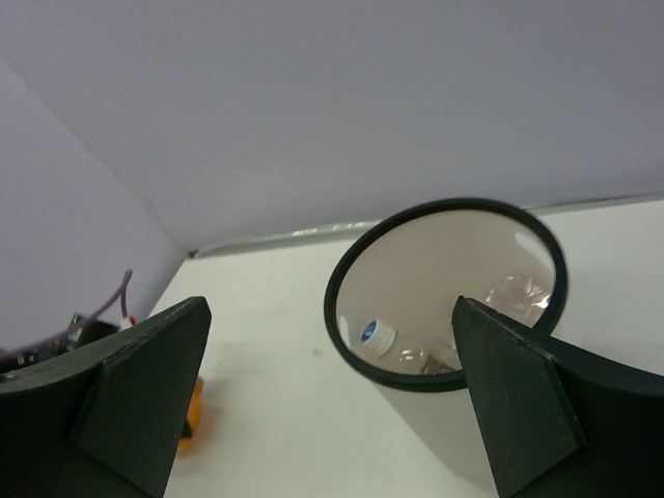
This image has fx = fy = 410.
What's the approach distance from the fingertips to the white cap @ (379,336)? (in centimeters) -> roughly 10.4 cm
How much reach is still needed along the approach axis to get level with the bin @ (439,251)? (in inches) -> roughly 7.3 in
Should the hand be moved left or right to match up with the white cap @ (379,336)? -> right
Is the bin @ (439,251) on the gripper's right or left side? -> right
